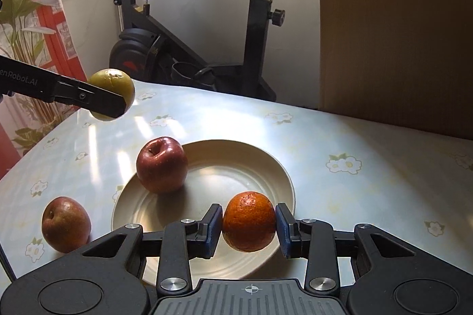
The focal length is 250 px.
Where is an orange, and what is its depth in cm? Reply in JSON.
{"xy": [249, 221], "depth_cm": 12.6}
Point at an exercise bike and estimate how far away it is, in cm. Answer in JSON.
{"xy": [256, 37], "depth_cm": 73.8}
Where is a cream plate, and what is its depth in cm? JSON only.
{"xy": [288, 181], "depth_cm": 26.0}
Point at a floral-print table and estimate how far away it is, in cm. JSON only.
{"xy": [396, 171], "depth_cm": 28.4}
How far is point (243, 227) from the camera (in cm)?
12.5
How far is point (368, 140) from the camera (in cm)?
33.9
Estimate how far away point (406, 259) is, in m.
0.06
